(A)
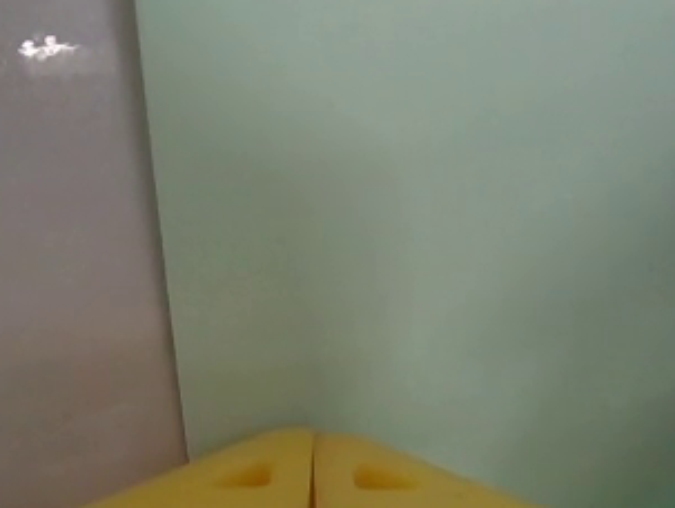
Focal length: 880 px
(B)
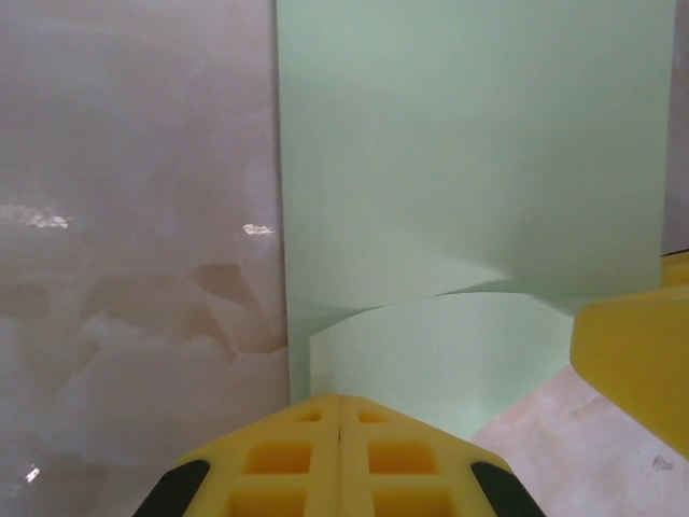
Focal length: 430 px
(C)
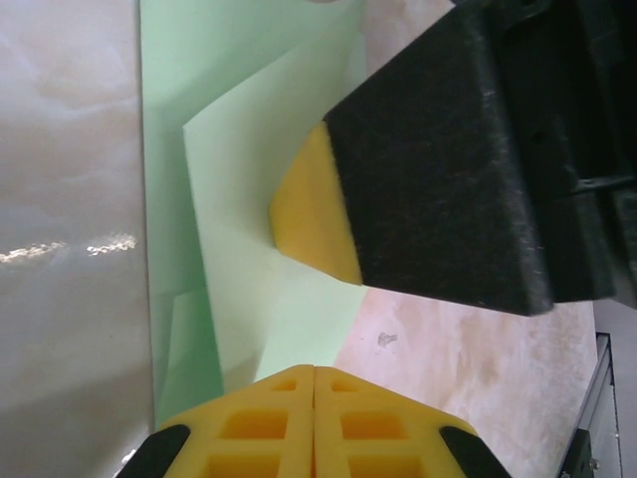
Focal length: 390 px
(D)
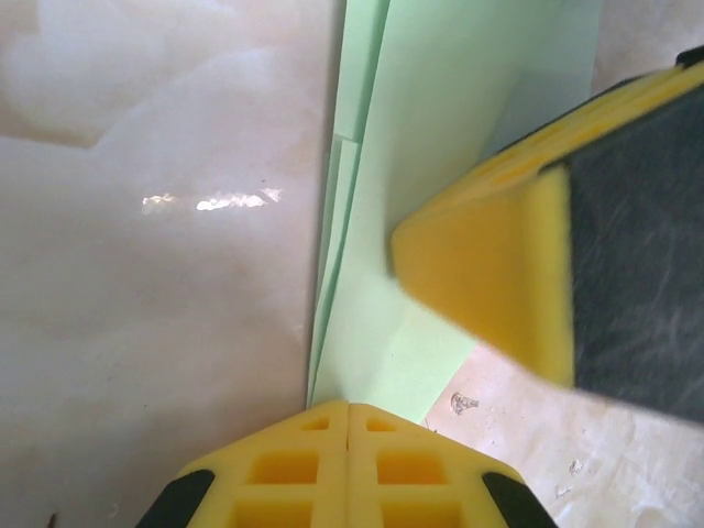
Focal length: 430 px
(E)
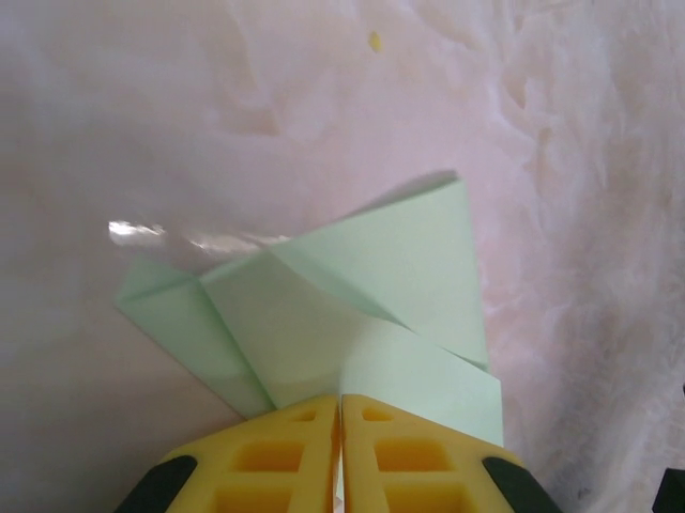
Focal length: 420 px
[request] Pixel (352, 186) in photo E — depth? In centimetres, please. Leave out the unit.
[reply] 9.1
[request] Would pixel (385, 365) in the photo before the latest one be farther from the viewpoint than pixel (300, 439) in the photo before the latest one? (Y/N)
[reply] Y
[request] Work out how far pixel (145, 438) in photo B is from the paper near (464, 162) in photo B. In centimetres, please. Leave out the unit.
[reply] 9.9
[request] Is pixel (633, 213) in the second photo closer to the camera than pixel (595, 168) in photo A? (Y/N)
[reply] N
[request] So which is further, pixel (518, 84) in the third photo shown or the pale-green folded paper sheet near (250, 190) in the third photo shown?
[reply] pale-green folded paper sheet near (250, 190) in the third photo shown
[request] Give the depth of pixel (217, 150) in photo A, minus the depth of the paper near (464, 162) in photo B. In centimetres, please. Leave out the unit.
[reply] -2.6
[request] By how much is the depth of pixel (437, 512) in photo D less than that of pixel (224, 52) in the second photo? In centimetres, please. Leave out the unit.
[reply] 2.5
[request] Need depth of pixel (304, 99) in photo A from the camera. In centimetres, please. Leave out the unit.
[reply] 8.6
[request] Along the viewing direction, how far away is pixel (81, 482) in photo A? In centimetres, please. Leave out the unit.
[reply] 8.5
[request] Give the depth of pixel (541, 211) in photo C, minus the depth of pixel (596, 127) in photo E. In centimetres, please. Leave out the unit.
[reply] -9.3
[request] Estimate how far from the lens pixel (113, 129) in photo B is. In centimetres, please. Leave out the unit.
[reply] 7.9
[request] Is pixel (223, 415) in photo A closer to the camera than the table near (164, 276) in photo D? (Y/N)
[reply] N
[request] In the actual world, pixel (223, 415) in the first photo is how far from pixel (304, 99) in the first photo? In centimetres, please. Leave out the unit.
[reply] 3.3
